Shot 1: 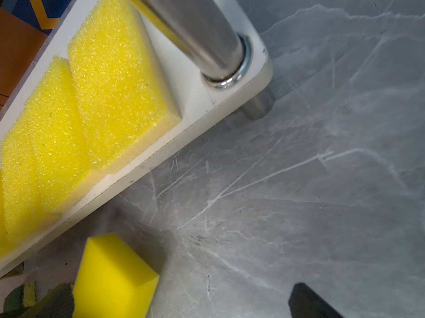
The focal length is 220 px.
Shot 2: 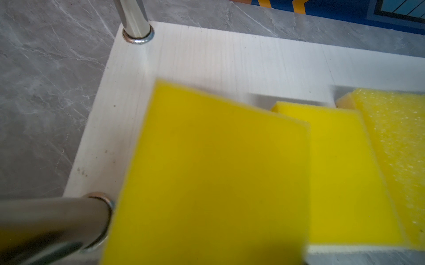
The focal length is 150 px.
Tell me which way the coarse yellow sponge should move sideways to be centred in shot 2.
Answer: left
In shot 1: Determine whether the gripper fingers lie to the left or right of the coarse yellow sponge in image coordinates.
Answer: right
